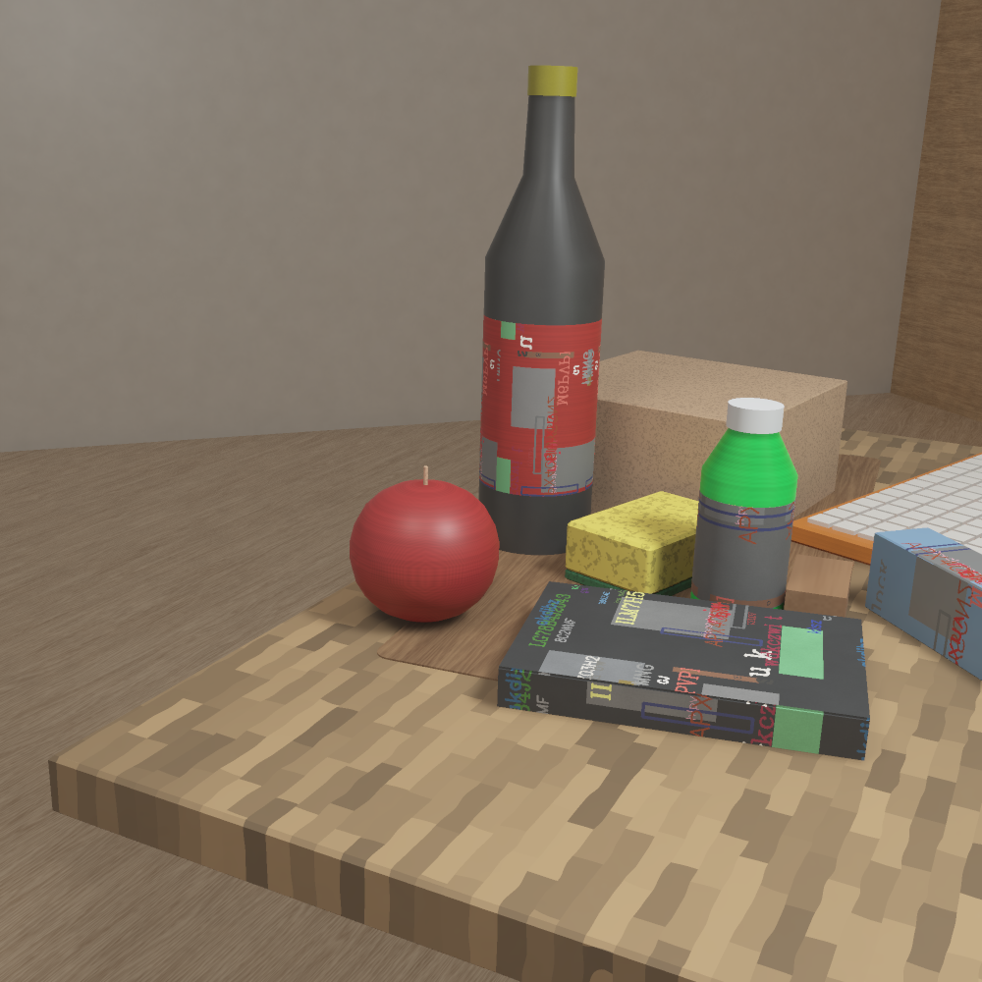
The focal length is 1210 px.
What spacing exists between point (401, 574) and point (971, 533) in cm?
40.0

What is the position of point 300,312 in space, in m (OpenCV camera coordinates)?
(-0.636, -0.597, 4.037)

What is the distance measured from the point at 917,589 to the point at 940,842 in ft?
0.697

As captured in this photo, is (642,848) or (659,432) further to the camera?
(659,432)

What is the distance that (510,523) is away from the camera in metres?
0.781

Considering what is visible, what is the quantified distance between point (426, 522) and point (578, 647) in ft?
0.347

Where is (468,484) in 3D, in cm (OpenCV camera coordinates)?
(-6.6, -1.9, 362.4)

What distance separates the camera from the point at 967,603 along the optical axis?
24.84 inches

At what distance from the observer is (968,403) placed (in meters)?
4.649

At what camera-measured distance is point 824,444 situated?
0.896 m

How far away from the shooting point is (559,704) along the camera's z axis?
1.877 ft

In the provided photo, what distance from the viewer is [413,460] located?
3863 mm

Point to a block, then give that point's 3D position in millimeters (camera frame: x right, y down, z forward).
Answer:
(819, 585), at (183, 53, 673)

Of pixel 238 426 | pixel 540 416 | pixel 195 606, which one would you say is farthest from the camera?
pixel 238 426

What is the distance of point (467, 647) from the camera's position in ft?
2.114

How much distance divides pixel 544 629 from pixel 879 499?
14.13 inches

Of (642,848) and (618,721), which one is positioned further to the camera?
(618,721)

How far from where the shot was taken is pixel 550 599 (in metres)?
0.657
